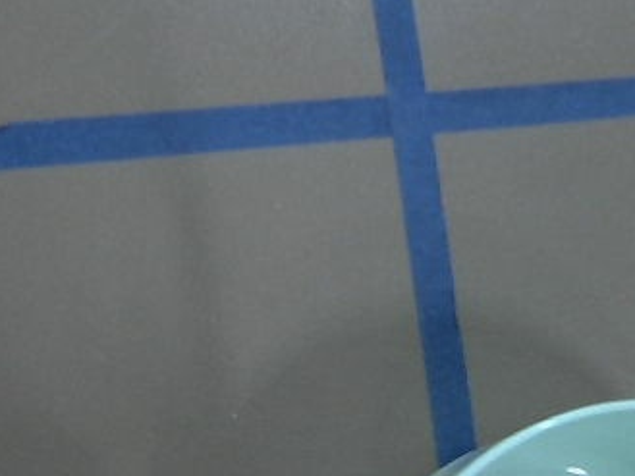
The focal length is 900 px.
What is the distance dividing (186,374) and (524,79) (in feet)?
0.35

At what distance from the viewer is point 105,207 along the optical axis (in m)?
0.19

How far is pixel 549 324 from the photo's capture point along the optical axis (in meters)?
0.21

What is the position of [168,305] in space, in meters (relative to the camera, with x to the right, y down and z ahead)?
(-0.032, 0.014, 0.191)

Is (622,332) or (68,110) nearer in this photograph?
(68,110)

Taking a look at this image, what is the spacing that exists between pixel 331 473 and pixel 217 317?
0.139 ft

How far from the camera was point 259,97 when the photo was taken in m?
0.20

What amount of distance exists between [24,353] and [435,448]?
92mm

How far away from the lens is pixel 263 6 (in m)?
0.20

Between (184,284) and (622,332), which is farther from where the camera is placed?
(622,332)

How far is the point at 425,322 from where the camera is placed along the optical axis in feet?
0.67

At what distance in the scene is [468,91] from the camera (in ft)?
0.70

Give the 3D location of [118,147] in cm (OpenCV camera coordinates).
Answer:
(-4.3, -2.0, 19.3)

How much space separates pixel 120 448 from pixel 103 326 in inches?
1.01

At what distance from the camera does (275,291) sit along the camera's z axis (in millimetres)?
197

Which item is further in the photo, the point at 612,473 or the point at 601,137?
the point at 601,137

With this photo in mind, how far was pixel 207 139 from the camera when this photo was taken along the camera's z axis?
197mm

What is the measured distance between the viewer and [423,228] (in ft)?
0.68

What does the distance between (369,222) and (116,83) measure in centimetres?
6.4

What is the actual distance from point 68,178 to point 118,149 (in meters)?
0.01

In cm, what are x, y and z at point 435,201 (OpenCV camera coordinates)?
(2.7, -0.8, 20.8)
